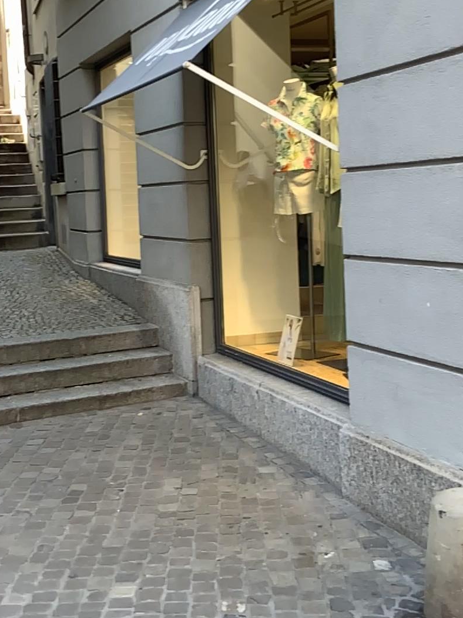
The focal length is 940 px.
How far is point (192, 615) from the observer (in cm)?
342

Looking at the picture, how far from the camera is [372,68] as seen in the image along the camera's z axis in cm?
401

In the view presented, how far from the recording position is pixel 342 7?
13.7 feet

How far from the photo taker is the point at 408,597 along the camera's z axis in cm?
351

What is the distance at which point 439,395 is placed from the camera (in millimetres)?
3828

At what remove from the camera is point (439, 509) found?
3.32m

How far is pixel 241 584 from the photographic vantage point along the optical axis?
365cm

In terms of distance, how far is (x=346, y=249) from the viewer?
4334 millimetres
